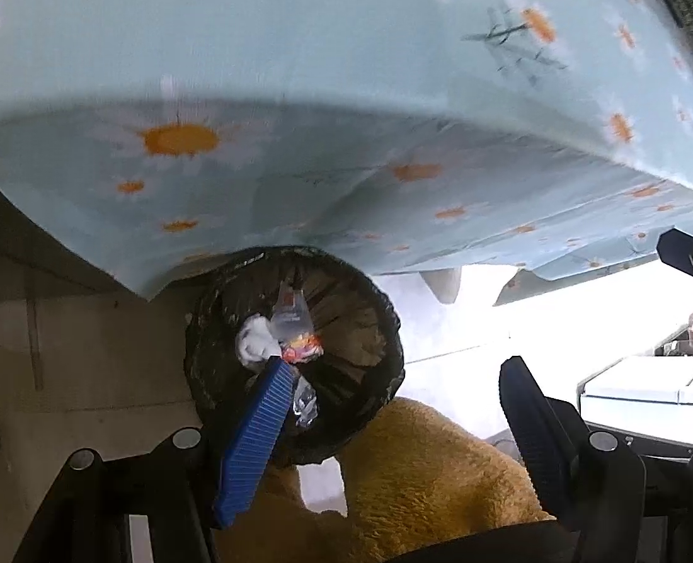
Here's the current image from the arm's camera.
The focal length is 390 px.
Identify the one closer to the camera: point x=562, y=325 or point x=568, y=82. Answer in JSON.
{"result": "point x=568, y=82"}

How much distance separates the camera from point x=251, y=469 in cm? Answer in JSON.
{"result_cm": 8.8}

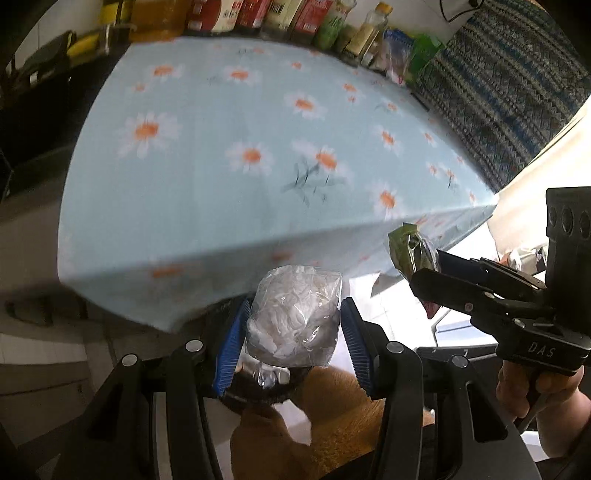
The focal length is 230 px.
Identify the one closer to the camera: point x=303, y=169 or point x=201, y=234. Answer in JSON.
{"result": "point x=201, y=234"}

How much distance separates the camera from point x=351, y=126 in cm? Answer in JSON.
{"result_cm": 26.1}

